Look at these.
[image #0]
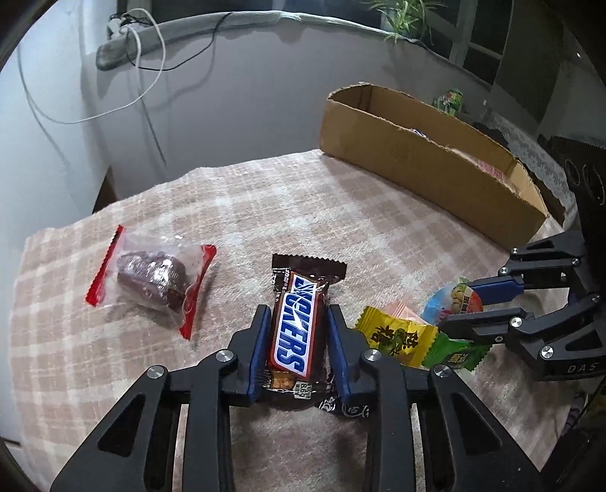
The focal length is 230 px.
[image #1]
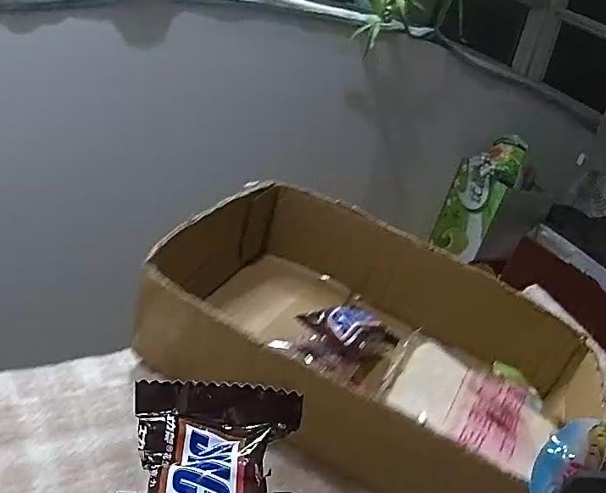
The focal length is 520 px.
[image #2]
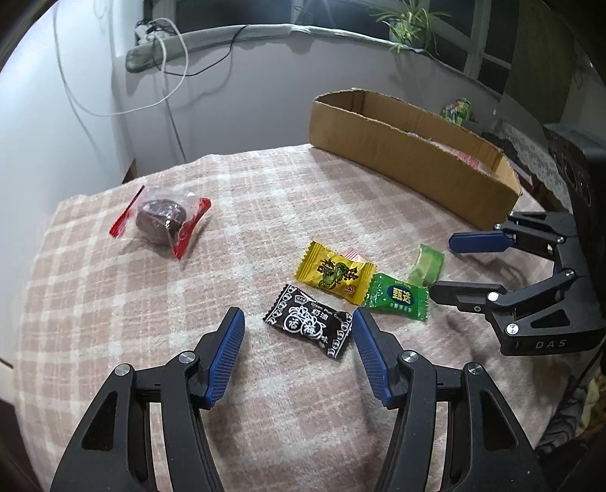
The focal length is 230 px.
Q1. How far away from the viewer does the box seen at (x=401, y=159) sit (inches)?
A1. 8.2

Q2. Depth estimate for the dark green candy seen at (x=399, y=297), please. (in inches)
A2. 5.4

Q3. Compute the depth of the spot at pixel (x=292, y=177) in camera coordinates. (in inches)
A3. 8.8

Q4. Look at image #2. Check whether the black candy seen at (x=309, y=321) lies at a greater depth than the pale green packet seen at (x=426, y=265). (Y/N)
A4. N

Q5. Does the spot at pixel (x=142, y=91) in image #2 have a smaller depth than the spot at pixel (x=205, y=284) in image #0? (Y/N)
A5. N

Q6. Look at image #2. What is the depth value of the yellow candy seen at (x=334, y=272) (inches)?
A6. 5.6

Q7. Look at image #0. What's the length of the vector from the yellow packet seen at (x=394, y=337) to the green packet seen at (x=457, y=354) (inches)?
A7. 1.6

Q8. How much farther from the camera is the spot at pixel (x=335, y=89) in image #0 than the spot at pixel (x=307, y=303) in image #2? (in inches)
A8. 15.8

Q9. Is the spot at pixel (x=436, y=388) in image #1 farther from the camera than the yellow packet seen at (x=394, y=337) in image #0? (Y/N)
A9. Y

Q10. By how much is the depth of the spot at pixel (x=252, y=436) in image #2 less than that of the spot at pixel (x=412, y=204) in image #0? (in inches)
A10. 4.3

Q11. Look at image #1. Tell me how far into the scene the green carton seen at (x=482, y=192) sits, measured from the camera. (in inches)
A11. 36.2

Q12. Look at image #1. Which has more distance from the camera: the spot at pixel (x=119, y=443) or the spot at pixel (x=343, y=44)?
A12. spot at pixel (x=343, y=44)

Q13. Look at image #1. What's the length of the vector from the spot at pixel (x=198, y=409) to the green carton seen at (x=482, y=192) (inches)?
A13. 35.0

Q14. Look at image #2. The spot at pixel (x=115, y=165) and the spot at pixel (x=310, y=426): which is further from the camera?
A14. spot at pixel (x=115, y=165)

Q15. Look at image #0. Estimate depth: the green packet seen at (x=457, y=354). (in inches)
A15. 3.9

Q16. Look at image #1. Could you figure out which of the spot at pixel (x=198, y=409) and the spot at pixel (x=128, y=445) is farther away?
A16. spot at pixel (x=128, y=445)

